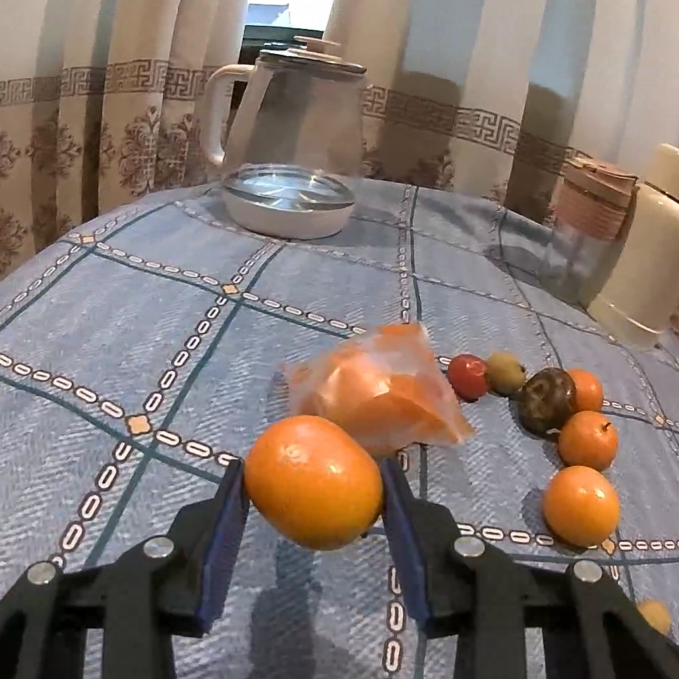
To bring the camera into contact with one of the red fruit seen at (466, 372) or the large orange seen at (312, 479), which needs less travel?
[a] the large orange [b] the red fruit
[a] the large orange

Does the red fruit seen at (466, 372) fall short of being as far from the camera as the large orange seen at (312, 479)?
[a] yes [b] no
[b] no

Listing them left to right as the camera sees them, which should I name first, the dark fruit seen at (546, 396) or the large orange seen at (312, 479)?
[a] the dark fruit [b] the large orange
[b] the large orange

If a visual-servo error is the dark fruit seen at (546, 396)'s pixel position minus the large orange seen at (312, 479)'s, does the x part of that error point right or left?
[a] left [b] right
[b] right

